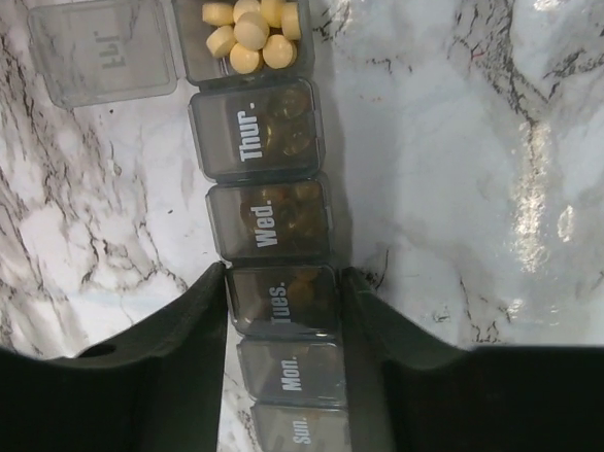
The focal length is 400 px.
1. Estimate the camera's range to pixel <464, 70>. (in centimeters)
Roughly 12.1cm
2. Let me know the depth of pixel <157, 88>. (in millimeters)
Roughly 148mm
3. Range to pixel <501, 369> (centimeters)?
Roughly 3.3cm
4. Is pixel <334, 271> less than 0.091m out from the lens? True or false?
False
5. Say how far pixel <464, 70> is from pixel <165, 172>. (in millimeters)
Roughly 112mm
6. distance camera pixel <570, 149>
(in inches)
Roughly 4.7in
